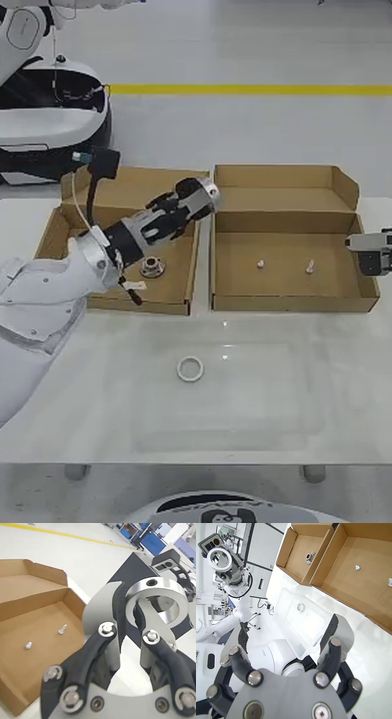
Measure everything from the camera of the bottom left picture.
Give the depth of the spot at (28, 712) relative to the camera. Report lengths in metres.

0.352

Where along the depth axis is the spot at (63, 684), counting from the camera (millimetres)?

80

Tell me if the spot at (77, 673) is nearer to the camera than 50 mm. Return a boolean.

False

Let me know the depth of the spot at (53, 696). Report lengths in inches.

2.9

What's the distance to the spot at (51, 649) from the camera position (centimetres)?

46.3

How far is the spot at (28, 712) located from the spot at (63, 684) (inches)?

13.1

